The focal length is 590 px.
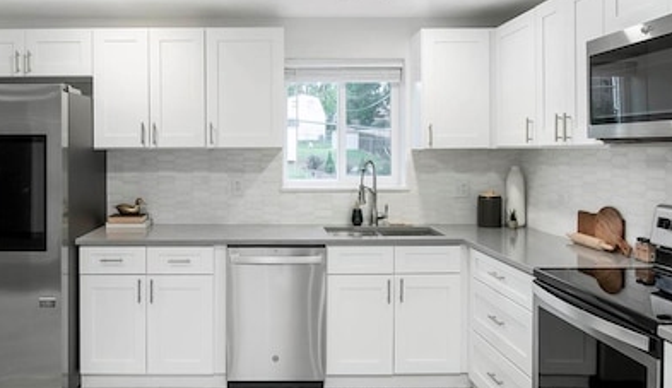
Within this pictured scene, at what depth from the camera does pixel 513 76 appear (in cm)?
362

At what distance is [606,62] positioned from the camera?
2639mm

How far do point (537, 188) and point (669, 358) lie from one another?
240 centimetres

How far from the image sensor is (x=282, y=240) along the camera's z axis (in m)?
3.46

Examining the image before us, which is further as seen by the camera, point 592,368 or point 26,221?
point 26,221

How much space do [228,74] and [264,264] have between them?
125cm

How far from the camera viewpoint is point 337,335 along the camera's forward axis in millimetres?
3542

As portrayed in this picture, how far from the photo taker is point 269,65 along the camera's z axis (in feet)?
12.3

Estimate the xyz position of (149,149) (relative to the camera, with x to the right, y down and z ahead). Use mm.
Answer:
(-1293, -309, 3945)

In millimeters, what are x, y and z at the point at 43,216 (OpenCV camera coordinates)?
(-1623, 124, 3083)

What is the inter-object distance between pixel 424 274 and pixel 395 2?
5.60 ft

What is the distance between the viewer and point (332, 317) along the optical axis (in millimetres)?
3532

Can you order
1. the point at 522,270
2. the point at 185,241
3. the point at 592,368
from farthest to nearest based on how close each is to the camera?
the point at 185,241 → the point at 522,270 → the point at 592,368

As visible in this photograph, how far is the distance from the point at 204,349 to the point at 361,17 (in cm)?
247

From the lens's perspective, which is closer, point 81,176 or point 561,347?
point 561,347

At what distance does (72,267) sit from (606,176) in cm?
302

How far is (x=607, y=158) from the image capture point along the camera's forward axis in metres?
3.39

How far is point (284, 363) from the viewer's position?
11.5ft

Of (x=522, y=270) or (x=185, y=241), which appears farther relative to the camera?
(x=185, y=241)

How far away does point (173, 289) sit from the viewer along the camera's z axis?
11.2 feet

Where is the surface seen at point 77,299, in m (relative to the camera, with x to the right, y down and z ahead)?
(-1.54, 0.63, 3.34)

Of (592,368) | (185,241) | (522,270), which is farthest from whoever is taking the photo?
(185,241)

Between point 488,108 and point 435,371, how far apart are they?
5.53 feet
